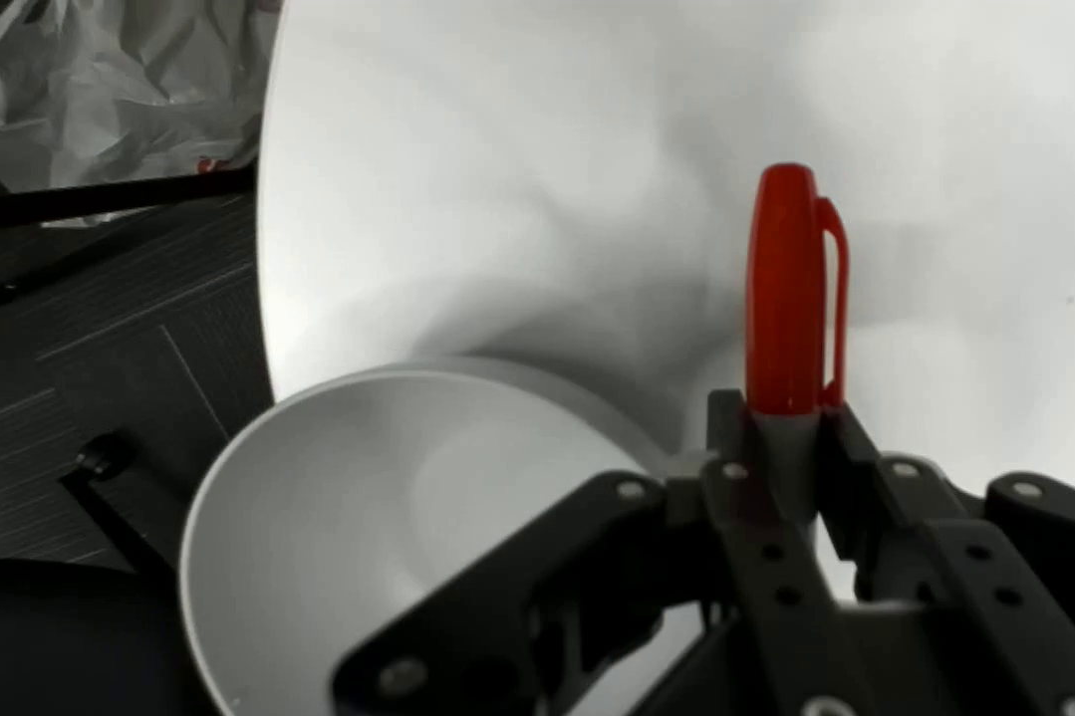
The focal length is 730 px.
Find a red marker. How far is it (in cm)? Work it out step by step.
Pixel: (797, 215)
Endpoints: (792, 414), (801, 165)
Size in the image = sqrt((801 - 792)^2 + (414 - 165)^2) = 249 px
Actual size ≈ 5.3 cm
Depth = focal length * actual size / size in the image = 730 * 5.3 / 249 = 15.5 cm
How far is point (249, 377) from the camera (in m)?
1.160
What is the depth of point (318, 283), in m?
0.259
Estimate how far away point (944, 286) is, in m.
0.224
